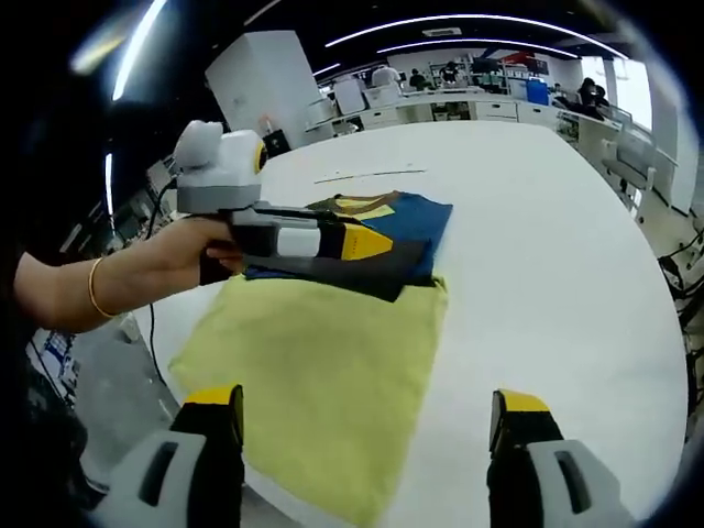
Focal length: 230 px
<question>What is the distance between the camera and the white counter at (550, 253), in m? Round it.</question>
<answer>Maybe 0.21 m.</answer>
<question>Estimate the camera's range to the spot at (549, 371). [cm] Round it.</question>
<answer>That's 14 cm.</answer>
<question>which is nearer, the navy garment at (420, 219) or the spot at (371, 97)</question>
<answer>The navy garment at (420, 219), I think.</answer>
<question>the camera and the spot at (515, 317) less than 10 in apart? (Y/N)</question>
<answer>Y.</answer>
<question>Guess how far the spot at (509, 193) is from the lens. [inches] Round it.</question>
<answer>It's 12 in away.</answer>
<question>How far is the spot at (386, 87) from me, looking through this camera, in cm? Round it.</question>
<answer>166 cm from the camera.</answer>
